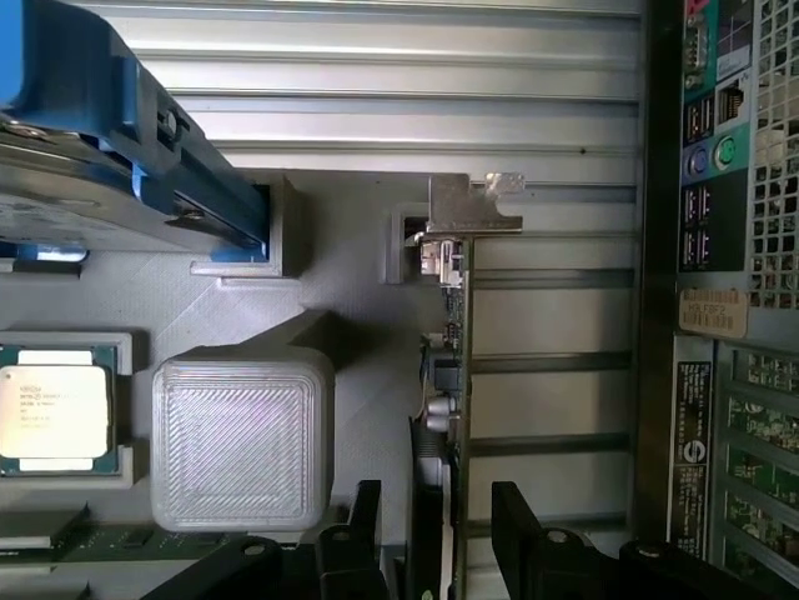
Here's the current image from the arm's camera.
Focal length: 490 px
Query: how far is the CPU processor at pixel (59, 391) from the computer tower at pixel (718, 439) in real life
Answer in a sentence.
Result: My estimate is 280 mm.
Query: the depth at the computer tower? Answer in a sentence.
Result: That's 216 mm.
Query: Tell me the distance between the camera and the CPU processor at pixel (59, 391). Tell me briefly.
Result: 195 mm from the camera.
